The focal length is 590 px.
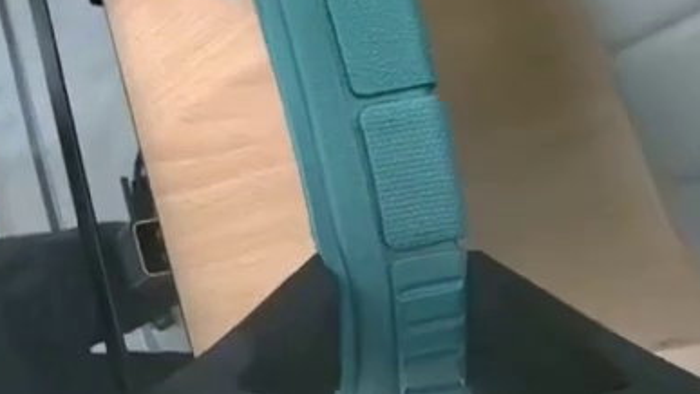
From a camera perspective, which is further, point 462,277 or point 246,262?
point 246,262

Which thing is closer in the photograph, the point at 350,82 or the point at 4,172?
the point at 350,82

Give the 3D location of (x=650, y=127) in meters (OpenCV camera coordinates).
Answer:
(0.051, -0.012, 0.099)

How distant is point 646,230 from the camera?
0.461 ft

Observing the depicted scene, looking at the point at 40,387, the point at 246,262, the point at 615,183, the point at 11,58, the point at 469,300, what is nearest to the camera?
the point at 469,300

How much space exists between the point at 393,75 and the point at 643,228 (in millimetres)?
86

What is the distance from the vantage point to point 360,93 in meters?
0.088

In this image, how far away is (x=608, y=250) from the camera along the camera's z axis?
146mm

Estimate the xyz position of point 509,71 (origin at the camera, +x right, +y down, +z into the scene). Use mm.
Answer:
(43, -34, 157)

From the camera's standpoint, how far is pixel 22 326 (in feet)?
2.534

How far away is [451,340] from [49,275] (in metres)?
0.843

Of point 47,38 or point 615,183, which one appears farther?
point 47,38

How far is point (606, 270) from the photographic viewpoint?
14.7cm

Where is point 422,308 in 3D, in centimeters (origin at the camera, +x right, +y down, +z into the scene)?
(1.2, 1.8, 9.5)

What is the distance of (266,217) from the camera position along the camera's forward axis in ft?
0.711

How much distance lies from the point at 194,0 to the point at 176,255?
10.5cm

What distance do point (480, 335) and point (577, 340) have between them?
0.072 feet

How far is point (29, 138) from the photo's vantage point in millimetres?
2369

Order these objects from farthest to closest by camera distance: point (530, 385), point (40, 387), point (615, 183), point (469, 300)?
point (40, 387)
point (615, 183)
point (469, 300)
point (530, 385)

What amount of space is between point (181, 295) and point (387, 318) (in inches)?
6.83

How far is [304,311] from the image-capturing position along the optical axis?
0.080 meters

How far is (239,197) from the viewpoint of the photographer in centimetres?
22.4

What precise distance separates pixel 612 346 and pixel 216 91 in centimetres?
18.7
